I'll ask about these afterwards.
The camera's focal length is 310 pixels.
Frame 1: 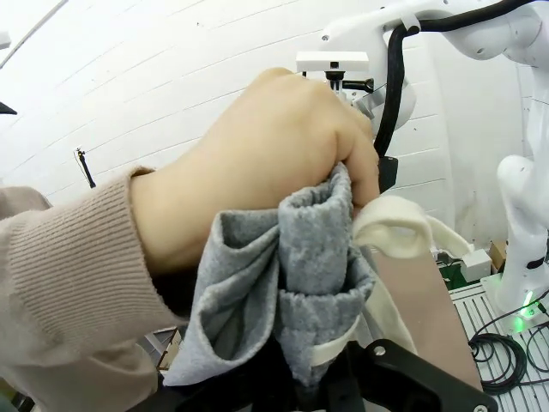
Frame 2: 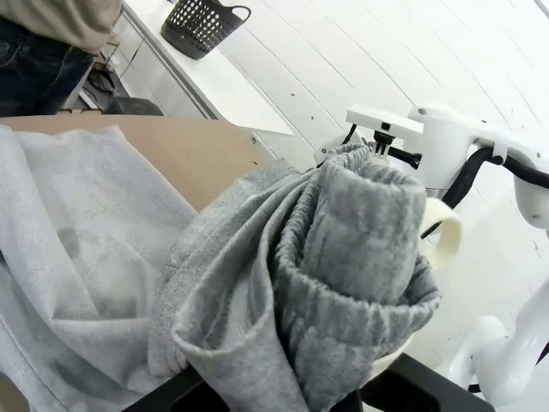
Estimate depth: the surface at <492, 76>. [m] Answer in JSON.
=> {"estimate_m": 1.28}
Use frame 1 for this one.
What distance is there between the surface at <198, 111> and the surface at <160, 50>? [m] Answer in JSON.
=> {"estimate_m": 0.44}
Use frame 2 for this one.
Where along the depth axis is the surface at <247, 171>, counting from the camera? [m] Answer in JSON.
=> {"estimate_m": 0.65}
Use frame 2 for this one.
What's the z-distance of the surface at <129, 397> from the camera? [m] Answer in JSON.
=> {"estimate_m": 0.19}
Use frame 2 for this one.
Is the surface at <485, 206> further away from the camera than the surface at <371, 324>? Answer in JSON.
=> {"estimate": true}
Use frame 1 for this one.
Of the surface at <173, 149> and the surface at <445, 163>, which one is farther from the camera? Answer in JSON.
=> {"estimate": "surface at <173, 149>"}
